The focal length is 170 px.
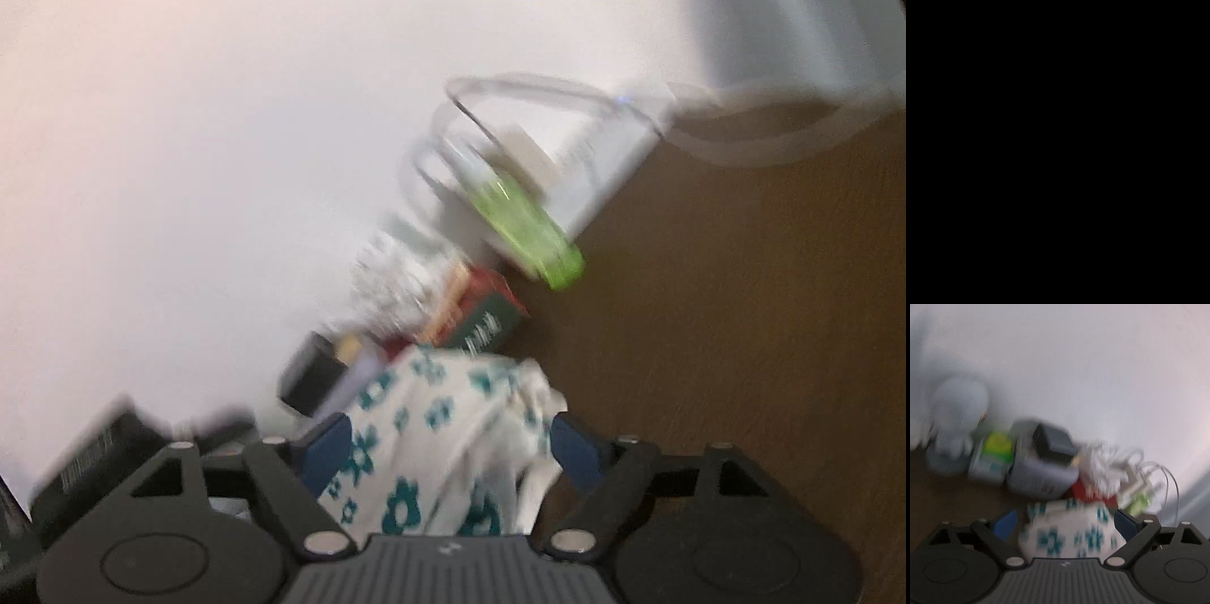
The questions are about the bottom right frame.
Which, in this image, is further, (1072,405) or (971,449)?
(1072,405)

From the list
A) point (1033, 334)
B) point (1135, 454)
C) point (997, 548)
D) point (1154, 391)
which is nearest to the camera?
point (997, 548)

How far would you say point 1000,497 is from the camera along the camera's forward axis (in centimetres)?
24.0

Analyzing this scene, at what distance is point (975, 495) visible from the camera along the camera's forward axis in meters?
0.219

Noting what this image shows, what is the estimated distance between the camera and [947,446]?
0.213m

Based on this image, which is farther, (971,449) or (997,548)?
(971,449)

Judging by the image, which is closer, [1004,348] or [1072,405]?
[1004,348]

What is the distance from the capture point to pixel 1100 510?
0.232 m

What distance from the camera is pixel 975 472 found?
234mm

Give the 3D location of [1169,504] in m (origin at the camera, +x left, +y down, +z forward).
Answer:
(-0.451, 0.197, 0.575)

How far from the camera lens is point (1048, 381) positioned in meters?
0.241

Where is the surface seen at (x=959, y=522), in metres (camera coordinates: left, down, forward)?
(0.129, 0.084, 0.176)

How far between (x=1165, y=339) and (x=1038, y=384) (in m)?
0.231

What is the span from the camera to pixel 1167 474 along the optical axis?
1.446 feet

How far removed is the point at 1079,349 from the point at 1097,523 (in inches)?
9.69

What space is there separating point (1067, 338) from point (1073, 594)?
26.2 centimetres

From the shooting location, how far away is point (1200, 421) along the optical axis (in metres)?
0.322

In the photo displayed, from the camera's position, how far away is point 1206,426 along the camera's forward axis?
1.093 feet

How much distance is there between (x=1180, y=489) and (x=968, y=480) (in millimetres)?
668

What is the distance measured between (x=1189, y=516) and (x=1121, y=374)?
100.2 centimetres

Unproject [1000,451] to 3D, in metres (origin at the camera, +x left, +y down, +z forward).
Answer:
(0.089, -0.004, 0.246)

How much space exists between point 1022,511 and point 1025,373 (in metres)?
0.204

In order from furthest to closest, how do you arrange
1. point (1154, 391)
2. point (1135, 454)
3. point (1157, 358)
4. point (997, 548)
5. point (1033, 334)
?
point (1135, 454)
point (1154, 391)
point (1157, 358)
point (1033, 334)
point (997, 548)
